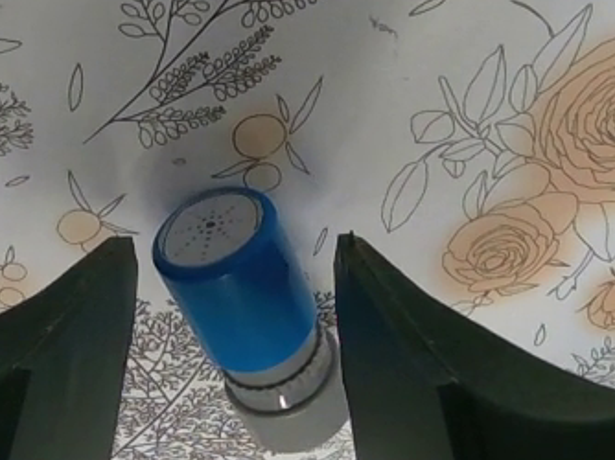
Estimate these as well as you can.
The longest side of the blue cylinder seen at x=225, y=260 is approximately 4 centimetres.
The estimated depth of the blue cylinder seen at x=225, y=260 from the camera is 14 centimetres.
